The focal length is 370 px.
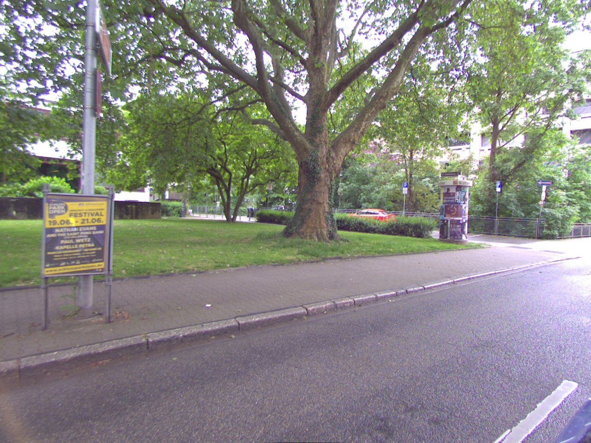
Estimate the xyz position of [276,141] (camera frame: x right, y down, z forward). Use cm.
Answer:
(-137, -542, 2576)

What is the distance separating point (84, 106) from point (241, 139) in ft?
62.7

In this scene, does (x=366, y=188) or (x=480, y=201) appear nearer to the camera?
(x=480, y=201)

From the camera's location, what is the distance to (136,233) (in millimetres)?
14309

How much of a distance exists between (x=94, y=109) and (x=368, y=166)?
112ft

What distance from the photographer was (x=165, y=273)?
728 centimetres

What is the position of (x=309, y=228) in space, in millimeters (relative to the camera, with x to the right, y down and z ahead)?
(472, 231, 12147)

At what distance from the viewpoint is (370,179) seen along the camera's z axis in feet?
127

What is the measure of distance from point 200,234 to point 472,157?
2938 centimetres

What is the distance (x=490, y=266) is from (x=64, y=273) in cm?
1020

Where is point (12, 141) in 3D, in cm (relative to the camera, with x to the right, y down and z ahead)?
(-952, -259, 1259)

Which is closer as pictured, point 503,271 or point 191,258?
point 191,258

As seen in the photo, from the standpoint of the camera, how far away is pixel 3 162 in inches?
510

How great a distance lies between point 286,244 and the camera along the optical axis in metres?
11.0

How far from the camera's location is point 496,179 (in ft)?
82.7

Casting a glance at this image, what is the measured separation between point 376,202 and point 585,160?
1627 centimetres

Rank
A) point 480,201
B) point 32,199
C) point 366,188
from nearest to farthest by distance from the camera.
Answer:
point 32,199
point 480,201
point 366,188

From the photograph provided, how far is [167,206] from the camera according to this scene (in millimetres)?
34747

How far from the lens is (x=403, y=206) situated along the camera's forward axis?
3276 centimetres

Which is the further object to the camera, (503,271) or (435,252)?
(435,252)

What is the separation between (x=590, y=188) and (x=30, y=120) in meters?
36.0

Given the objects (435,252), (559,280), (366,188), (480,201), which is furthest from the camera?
(366,188)

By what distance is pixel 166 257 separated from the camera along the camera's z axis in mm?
8567
